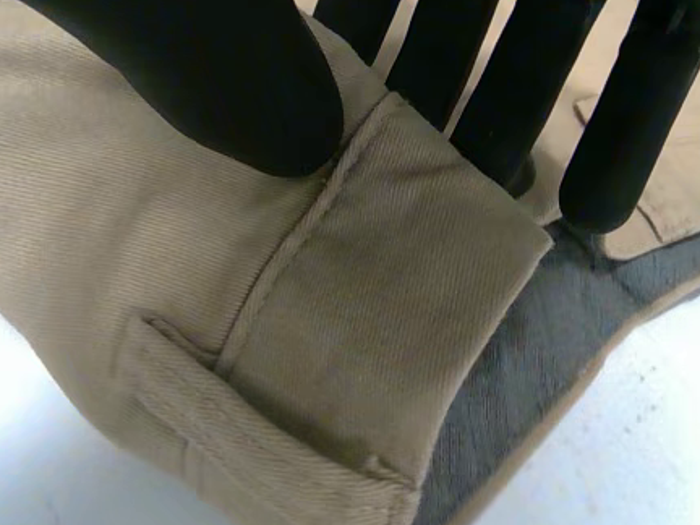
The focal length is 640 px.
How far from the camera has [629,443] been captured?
17.1cm

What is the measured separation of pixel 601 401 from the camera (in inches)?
6.87

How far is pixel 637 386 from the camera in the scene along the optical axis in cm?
18.1

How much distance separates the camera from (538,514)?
0.159m

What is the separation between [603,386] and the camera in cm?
17.6
